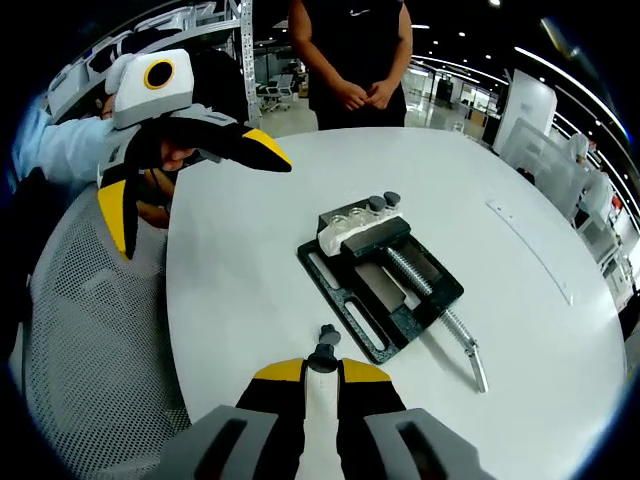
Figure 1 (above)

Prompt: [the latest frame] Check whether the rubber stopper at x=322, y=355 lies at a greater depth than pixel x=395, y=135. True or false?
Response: False

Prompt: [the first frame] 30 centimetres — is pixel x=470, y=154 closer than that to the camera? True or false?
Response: False

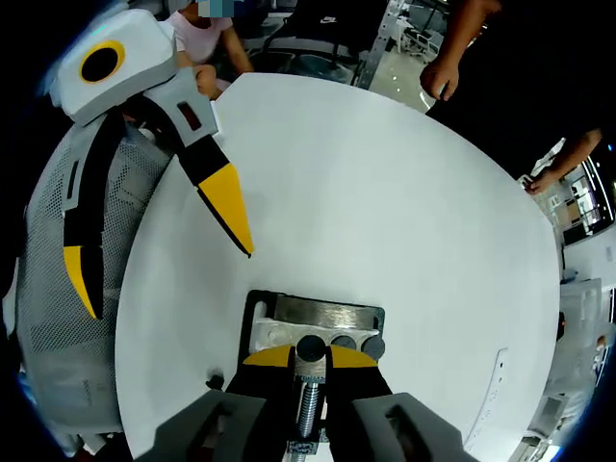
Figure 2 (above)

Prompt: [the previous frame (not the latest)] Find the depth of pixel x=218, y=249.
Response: 24 centimetres

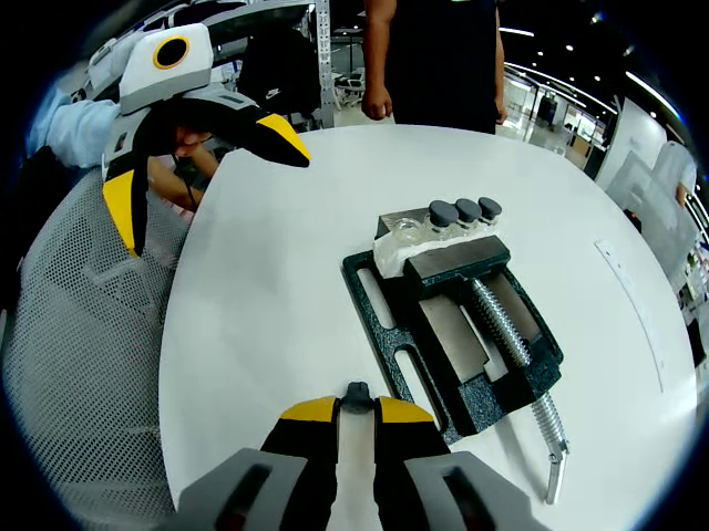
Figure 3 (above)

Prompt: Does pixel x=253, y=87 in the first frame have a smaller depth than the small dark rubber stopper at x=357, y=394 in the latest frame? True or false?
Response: False

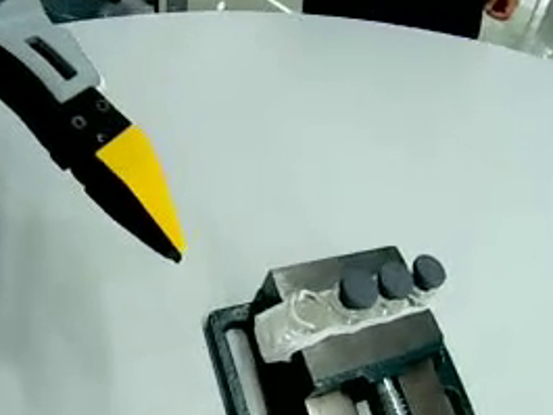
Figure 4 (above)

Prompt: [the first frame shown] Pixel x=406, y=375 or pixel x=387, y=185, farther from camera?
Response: Pixel x=387, y=185

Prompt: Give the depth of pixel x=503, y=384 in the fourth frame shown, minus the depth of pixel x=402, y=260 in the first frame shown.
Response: 6 centimetres

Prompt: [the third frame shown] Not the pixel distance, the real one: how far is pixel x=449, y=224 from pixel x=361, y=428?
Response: 13 centimetres

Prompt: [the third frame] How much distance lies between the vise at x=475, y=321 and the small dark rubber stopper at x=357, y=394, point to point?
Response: 9 centimetres

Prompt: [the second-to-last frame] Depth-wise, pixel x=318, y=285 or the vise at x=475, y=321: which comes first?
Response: The vise at x=475, y=321

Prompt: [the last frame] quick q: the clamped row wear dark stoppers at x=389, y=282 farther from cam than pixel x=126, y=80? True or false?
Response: False

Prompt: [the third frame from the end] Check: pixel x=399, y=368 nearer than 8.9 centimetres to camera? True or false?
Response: False

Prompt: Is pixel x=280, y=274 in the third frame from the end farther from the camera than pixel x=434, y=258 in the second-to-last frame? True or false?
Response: True

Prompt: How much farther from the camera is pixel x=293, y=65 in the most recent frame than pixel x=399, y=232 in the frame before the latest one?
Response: 30 centimetres

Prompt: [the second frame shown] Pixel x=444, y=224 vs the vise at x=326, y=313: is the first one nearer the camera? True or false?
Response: False

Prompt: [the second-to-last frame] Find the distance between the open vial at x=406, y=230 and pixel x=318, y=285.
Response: 8 centimetres

